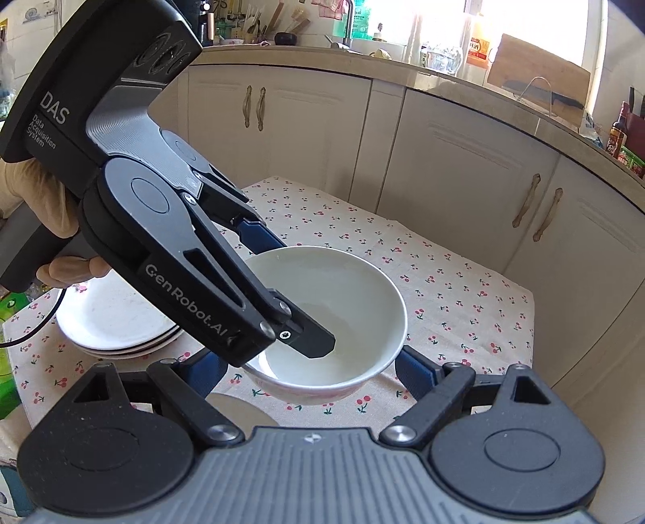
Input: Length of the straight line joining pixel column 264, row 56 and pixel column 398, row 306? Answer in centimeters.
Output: 81.6
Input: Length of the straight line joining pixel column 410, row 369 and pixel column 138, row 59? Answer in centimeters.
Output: 15.8
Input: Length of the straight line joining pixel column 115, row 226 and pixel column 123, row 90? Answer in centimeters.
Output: 5.9
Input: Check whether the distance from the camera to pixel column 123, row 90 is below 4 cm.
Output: No.
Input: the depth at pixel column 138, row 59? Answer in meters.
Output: 0.070
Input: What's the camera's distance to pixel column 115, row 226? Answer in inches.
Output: 2.8
